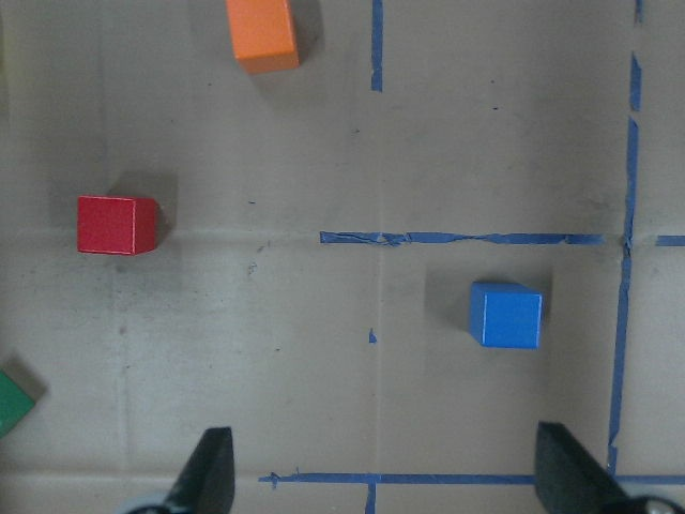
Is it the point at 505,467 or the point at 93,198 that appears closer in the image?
the point at 93,198

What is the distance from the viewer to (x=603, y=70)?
45.2cm

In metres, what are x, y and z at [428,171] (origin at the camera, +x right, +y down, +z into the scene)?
(0.078, -0.079, 0.464)

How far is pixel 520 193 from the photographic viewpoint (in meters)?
0.47

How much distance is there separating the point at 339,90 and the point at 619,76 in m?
0.26

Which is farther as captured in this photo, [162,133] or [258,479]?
[258,479]

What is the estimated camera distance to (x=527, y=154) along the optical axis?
461 mm

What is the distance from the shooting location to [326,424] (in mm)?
491

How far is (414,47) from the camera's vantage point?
1.481ft

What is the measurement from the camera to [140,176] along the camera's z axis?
18.37 inches

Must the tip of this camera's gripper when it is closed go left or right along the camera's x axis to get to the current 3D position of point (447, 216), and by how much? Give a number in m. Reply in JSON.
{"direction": "right", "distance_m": 0.085}

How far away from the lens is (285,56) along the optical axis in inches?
16.42

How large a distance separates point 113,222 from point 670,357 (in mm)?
532

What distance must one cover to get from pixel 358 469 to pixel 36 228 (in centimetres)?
38.9

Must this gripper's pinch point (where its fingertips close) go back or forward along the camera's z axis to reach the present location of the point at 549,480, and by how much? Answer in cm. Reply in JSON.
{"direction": "back", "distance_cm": 2.5}

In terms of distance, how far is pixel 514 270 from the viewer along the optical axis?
47.3 cm

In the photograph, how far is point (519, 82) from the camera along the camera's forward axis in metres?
0.45

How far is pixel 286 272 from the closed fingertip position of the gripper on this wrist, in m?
0.33

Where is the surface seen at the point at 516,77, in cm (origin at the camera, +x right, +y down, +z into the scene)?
(15.6, -16.4, 45.4)

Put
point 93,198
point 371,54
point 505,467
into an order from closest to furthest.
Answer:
point 93,198, point 371,54, point 505,467

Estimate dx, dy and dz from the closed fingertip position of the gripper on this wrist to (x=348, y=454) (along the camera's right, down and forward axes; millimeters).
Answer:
(-8, 139, 335)

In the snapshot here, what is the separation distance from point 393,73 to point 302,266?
196mm

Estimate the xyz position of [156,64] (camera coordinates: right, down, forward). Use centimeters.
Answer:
(-17.2, -17.6, 45.5)

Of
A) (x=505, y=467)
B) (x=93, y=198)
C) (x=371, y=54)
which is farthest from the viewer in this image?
(x=505, y=467)

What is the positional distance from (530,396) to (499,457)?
6.9 cm

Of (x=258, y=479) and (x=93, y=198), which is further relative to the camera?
(x=258, y=479)

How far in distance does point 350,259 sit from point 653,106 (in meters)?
0.31
